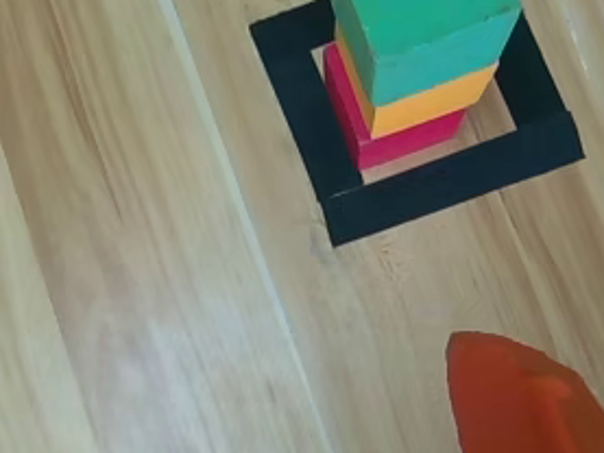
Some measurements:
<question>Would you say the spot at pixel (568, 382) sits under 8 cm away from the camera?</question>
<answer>no</answer>
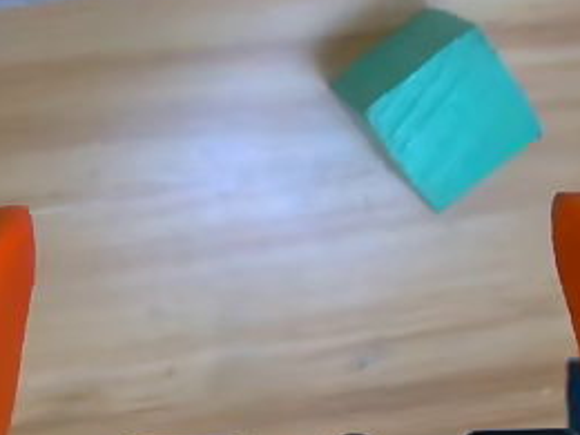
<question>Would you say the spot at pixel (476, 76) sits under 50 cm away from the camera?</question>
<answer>yes</answer>
